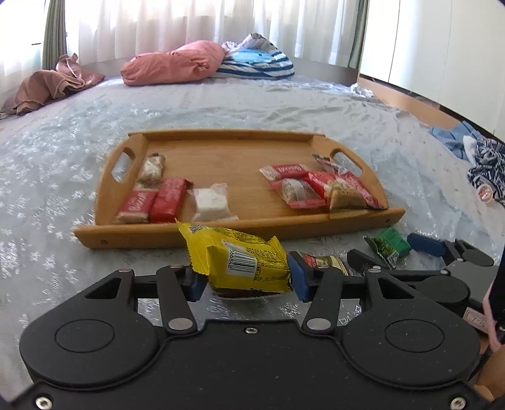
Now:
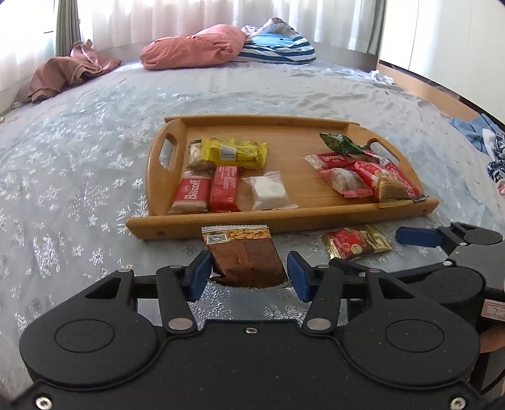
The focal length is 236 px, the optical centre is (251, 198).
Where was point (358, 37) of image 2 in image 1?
[339, 51]
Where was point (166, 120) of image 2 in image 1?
[129, 135]
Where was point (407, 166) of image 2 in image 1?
[371, 176]
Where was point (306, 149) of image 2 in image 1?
[264, 161]
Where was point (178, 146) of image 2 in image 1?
[135, 159]
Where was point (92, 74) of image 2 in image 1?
[74, 88]
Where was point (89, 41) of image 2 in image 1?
[74, 55]
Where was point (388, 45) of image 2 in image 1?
[367, 59]
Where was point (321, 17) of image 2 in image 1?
[301, 32]
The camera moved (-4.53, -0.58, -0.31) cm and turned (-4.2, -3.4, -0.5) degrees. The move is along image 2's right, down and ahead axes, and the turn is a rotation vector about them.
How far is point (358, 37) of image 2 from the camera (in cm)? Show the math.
Match in image 1: (339, 51)
Lens distortion: too large to triangulate
Depth ≈ 134.4 cm
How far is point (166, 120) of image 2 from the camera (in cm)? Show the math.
Match in image 1: (129, 135)
Lens distortion: too large to triangulate
Depth ≈ 37.1 cm
